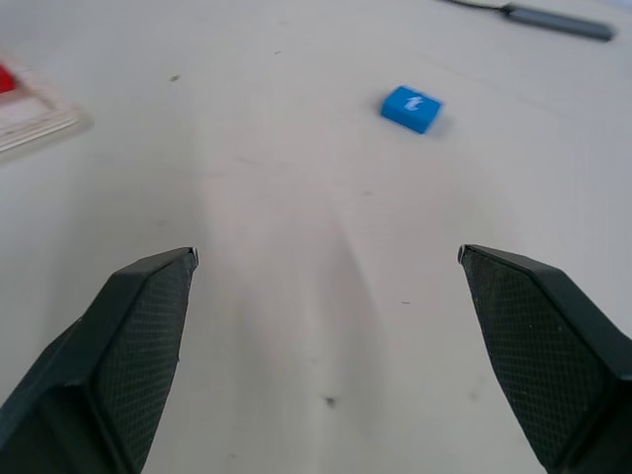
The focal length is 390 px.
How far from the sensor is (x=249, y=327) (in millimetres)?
146

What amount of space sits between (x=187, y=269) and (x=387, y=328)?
8.4cm

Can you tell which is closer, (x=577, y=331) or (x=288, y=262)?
(x=577, y=331)

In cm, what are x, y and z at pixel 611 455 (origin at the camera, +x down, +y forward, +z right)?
(3.3, 5.8, 4.5)

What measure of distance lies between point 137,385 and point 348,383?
0.280 ft

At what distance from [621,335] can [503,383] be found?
0.027 meters

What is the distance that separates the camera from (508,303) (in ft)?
0.263

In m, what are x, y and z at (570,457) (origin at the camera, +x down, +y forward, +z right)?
(0.036, 0.063, 0.042)

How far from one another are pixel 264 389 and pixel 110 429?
0.077 metres

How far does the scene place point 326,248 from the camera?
0.576 ft

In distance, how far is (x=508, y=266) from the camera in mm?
82

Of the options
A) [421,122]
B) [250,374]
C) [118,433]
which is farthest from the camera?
[421,122]

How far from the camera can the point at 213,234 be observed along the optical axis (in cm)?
17.3

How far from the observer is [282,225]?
7.18 inches

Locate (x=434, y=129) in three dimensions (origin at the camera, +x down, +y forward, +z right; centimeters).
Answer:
(-6.9, 25.0, 8.0)

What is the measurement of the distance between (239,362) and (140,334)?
2.89 inches

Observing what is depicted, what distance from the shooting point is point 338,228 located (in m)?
0.184

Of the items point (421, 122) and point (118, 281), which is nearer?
point (118, 281)

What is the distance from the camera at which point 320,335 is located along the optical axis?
147 millimetres

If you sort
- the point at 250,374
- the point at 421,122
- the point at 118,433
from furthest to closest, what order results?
the point at 421,122, the point at 250,374, the point at 118,433

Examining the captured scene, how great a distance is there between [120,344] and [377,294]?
0.114 m

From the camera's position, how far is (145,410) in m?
0.069

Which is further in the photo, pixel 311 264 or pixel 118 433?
pixel 311 264
